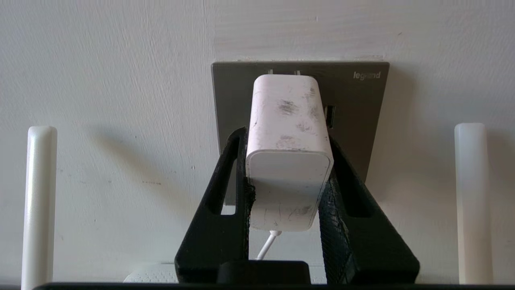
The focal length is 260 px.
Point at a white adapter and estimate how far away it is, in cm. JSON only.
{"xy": [288, 146], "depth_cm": 8.7}
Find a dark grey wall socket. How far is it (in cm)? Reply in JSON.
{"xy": [351, 81], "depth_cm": 12.5}
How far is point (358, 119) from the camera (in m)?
0.133
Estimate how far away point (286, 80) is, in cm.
11.1
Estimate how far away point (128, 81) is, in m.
0.141
